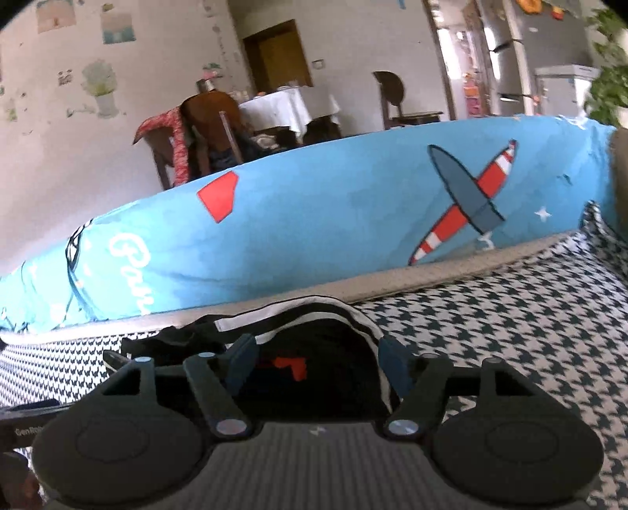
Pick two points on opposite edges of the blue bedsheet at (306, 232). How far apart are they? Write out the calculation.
Actual size ≈ 16.6 cm
Opposite edges: (290, 151), (317, 283)
Size in pixels = sqrt((317 - 290)^2 + (283 - 151)^2) = 135 px
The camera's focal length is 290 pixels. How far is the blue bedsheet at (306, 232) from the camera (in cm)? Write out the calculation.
Distance = focal length * actual size / size in pixels = 290 * 16.6 / 135 = 35.7 cm
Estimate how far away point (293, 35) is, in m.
3.09
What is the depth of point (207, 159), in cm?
140.5
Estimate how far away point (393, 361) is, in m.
0.10
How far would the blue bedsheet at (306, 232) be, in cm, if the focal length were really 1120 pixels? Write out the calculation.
Distance = focal length * actual size / size in pixels = 1120 * 16.6 / 135 = 137.7 cm
